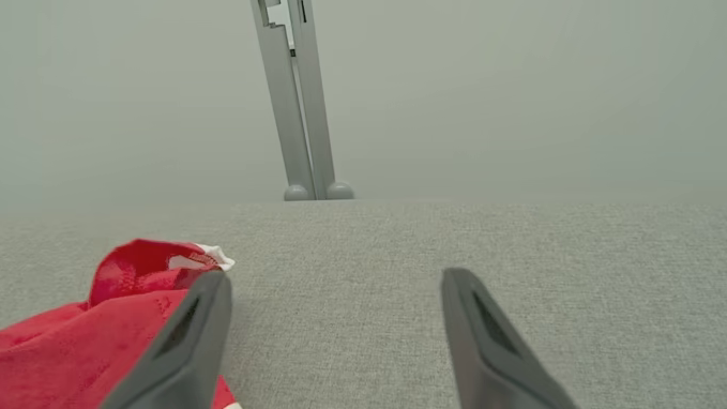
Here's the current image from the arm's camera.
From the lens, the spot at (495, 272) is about 321 mm away.
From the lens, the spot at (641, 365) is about 246 mm away.
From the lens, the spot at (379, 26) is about 681 mm away.
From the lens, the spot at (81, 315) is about 192 mm away.
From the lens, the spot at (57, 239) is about 429 mm away.
